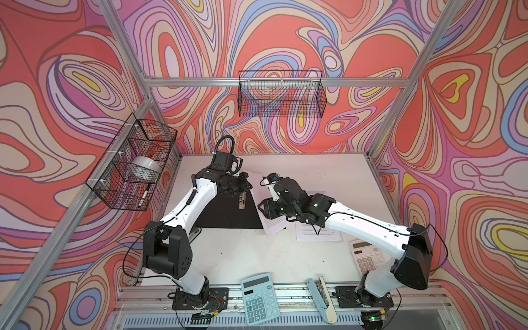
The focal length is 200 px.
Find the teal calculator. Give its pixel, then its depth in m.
(259, 296), 0.733 m
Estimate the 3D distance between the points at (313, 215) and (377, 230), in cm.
15.1
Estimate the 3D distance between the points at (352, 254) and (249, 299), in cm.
45.2
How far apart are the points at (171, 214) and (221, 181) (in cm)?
18.1
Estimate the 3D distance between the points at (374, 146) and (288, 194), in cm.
90.7
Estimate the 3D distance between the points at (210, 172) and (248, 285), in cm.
45.1
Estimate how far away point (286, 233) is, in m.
0.918
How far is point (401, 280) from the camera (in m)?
0.473
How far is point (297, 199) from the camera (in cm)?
56.6
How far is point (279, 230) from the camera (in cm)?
90.3
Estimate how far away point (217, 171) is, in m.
0.628
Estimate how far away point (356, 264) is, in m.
0.817
